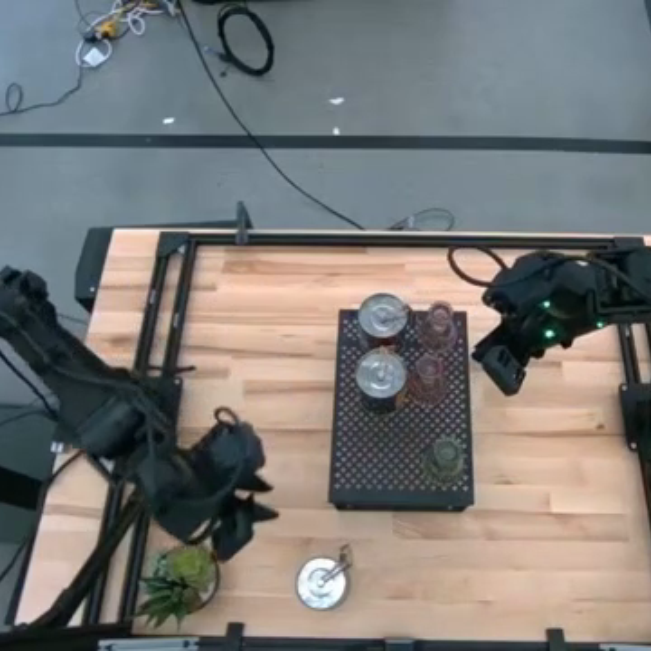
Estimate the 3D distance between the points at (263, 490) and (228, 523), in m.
0.128
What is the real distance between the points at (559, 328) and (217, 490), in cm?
44.3
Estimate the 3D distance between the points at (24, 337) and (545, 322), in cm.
58.2
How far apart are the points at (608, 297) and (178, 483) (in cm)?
47.3
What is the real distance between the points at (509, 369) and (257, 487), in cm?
37.1
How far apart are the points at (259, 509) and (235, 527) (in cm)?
7.4
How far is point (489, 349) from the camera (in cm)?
67.4
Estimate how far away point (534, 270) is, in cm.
60.8
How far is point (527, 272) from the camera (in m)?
0.615
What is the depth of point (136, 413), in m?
0.608
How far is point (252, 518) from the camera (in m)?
0.665
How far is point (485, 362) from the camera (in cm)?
66.3
